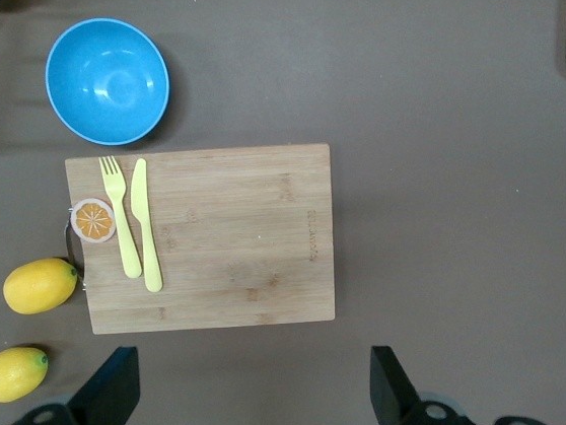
Which object has the greater depth, point (253,184) or point (273,422)? Answer: point (273,422)
Tell me the distance between point (124,339) and point (163,309). Answer: 7.7 cm
Please report the distance between the lens and point (39,376). Answer: 50.8 cm
